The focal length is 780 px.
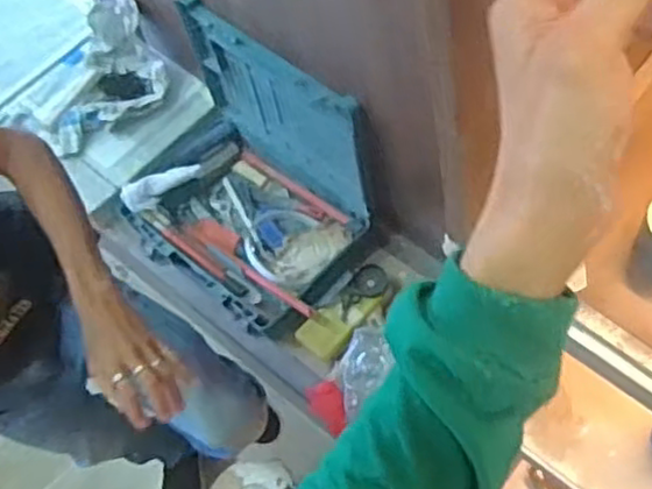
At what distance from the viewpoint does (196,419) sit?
3.918ft

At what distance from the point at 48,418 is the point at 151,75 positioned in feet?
3.05

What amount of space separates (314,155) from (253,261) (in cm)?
27.7

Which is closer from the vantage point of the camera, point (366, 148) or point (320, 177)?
point (366, 148)

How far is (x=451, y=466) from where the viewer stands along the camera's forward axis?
0.34m

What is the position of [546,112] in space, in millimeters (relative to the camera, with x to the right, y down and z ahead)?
(76, -46, 263)

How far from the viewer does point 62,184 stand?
1.10 meters

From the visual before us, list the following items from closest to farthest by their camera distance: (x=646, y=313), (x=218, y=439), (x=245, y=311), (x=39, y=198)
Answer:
(x=646, y=313) → (x=39, y=198) → (x=218, y=439) → (x=245, y=311)

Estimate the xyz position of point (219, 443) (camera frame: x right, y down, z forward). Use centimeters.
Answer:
(-15.6, 30.0, 120.5)

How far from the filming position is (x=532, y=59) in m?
0.27

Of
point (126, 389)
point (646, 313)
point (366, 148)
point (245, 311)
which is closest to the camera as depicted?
point (646, 313)

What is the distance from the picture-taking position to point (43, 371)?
1.41m

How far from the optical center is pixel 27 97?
2.18 meters

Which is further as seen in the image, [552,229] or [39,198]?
[39,198]

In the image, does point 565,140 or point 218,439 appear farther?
point 218,439

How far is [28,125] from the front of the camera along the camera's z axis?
2136 millimetres

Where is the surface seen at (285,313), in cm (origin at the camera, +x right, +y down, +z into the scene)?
(-8.2, 15.4, 175.5)

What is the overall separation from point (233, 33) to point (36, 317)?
69.2 centimetres

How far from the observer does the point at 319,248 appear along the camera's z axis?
181.2cm

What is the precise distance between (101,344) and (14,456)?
1.52m

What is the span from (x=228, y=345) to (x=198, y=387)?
2.174ft

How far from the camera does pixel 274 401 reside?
1.80 meters

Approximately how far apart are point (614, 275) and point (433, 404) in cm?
42.4
